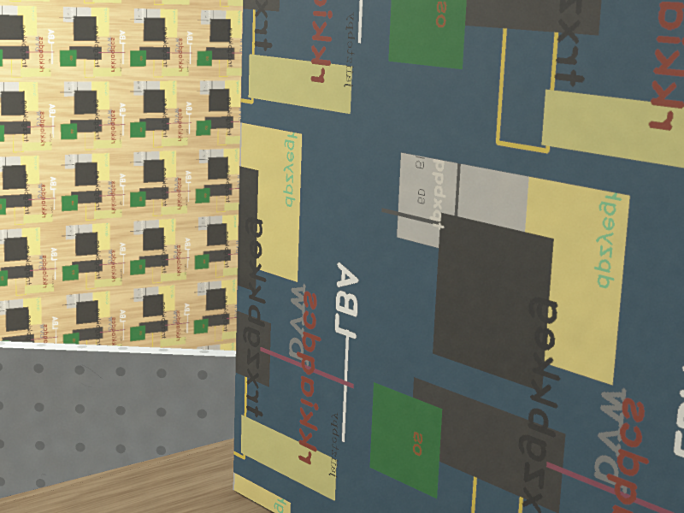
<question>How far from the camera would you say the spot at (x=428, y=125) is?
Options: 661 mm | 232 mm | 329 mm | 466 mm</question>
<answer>329 mm</answer>
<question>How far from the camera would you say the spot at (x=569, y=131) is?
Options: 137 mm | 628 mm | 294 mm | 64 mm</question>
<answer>294 mm</answer>
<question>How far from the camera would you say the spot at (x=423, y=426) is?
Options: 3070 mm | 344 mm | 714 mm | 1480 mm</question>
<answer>344 mm</answer>
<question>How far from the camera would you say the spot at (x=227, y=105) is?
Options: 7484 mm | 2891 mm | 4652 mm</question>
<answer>2891 mm</answer>
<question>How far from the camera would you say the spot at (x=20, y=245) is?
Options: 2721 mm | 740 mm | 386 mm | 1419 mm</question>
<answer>2721 mm</answer>
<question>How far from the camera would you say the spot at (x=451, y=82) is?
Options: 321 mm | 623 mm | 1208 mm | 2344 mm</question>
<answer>321 mm</answer>
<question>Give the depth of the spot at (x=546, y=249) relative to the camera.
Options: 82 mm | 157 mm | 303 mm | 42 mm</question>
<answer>303 mm</answer>
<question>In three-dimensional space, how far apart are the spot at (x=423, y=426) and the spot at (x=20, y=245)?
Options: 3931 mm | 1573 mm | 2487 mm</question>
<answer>2487 mm</answer>
